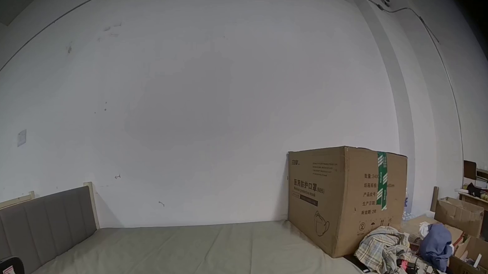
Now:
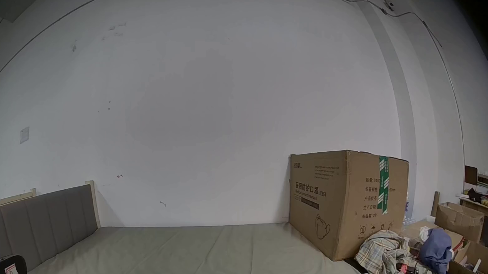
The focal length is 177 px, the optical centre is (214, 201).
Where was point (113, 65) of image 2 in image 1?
[109, 65]
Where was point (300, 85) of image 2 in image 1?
[297, 82]
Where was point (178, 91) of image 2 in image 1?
[175, 90]
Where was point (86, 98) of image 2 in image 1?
[82, 99]
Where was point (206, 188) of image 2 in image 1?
[204, 187]
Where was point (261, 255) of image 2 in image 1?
[260, 253]
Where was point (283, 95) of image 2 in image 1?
[279, 92]
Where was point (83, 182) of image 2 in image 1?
[81, 183]
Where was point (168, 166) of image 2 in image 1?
[166, 165]
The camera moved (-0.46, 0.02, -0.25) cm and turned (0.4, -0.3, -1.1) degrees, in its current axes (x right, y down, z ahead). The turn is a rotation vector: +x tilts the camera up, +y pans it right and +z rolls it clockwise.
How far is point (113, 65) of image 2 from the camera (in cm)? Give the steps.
In image 1: (109, 65)
Lens distortion: too large to triangulate
Estimated depth ≈ 101.3 cm
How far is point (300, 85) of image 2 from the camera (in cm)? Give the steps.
In image 1: (297, 82)
Lens distortion: too large to triangulate
Estimated depth ≈ 101.9 cm
